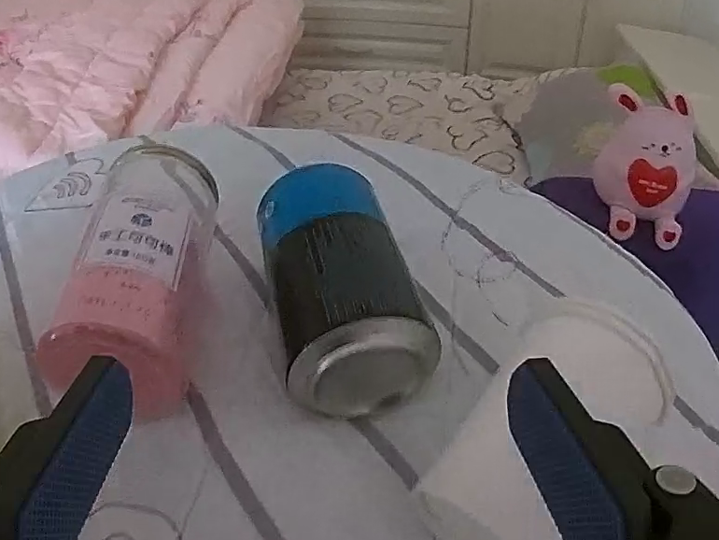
Query: Suppose I mirror this picture across its horizontal axis. Would the pink bottle at (133, 286) then appear on the right or left?
1) left
2) right
Result: 1
Query: After rotating the photo 90 degrees clockwise, is the white cup at (486, 485) higher or lower than the pink bottle at (133, 286)?
1) higher
2) lower
Result: 2
Query: Scanning the photo from left to right, which object comes up first: the dark can at (347, 295) or the white cup at (486, 485)?
1) the white cup
2) the dark can
Result: 2
Query: After applying np.flipud to the image, which would appear lower, the white cup at (486, 485) or the pink bottle at (133, 286)?
1) the pink bottle
2) the white cup
Result: 1
